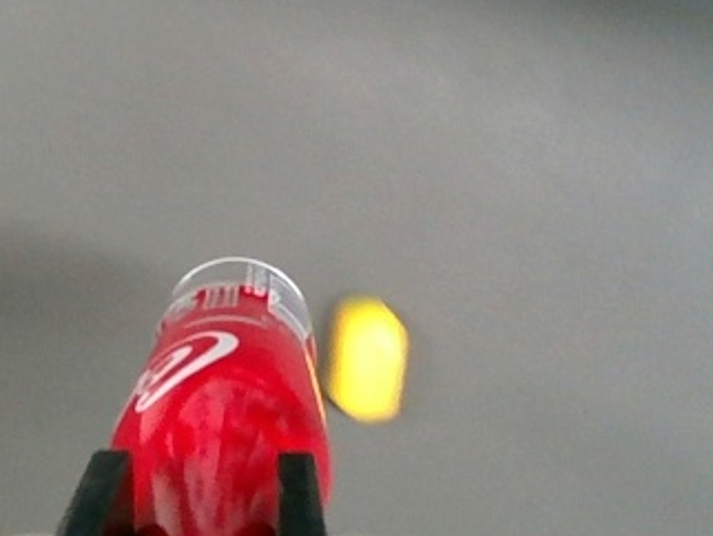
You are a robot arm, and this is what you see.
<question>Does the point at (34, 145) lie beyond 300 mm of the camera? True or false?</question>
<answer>True</answer>
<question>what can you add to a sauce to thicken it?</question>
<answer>a cornstarch slurry</answer>
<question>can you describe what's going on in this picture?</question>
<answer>a gripper with dark fingers is around a red can with white markings, seen from above. a blurry yellow object sits just to the right of the can, and the rest of the view is a plain grey surface.</answer>
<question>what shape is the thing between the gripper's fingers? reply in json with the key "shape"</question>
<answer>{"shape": "cylinder"}</answer>
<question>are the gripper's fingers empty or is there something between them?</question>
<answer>there's a red can between them</answer>
